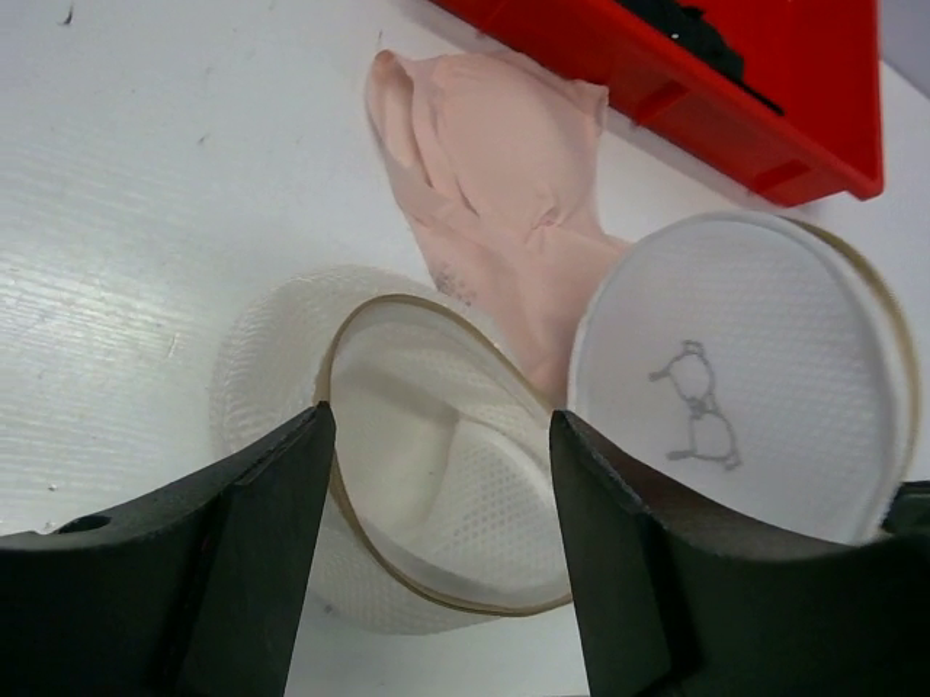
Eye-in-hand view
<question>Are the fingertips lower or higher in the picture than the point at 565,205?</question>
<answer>lower</answer>
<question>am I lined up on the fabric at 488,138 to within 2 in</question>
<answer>nope</answer>
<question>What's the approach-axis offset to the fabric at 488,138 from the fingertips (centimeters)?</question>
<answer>about 27.6 cm</answer>
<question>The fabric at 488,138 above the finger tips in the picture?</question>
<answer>yep</answer>
